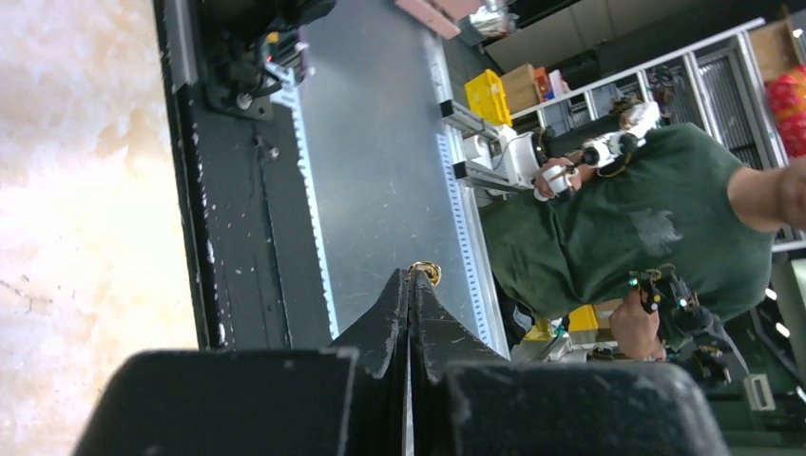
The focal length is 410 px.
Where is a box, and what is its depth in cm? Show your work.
Pixel: (522, 90)
Edges: (516, 69), (525, 108)
Span in pixels = sqrt((525 - 516)**2 + (108 - 69)**2) = 40 px
Physical span ~ 32.0 cm
Depth = focal length * physical span / span in pixels = 410 * 32.0 / 40 = 328.0 cm
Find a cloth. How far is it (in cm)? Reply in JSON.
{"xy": [650, 218], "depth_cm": 83.5}
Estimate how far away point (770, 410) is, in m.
2.714
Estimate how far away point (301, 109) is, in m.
0.454
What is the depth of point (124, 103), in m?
0.296
